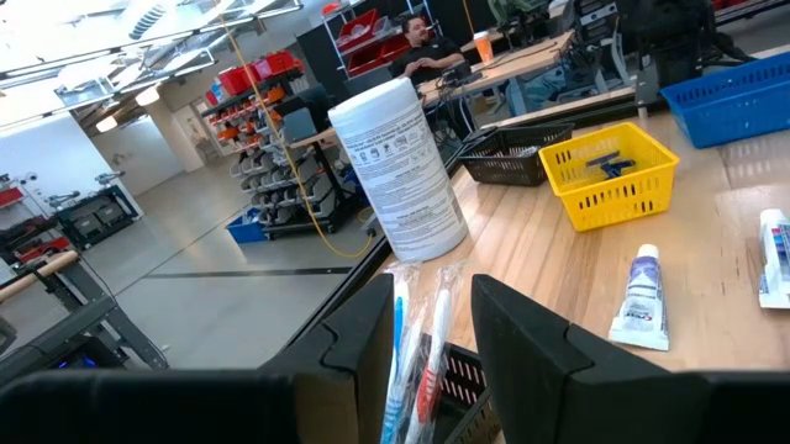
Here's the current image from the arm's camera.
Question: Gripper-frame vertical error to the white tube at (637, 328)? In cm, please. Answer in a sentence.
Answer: The gripper's vertical error to the white tube at (637, 328), expressed in its own frame, is 11.3 centimeters down.

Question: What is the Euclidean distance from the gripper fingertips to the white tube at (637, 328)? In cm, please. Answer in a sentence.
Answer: The straight-line distance between the gripper tips and the white tube at (637, 328) is 24.8 centimeters.

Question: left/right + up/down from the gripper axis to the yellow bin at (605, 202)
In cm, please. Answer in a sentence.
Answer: To line the gripper up with the yellow bin at (605, 202) in its own frame, it should move 19.8 centimeters to the right and 6.0 centimeters down.

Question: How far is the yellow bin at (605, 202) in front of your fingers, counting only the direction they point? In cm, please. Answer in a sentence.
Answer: Only counting the approach direction, the yellow bin is forward of the fingertip plane by 29.0 centimeters.

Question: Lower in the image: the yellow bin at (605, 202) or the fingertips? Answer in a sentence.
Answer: In the image, the fingertips appear lower than the yellow bin at (605, 202).

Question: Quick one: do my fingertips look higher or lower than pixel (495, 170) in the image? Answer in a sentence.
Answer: The fingertips are lower in the image.

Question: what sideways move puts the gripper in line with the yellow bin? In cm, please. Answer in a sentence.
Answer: The lateral shift required before the jaws line up with the yellow bin is 19.8 centimeters to the right.

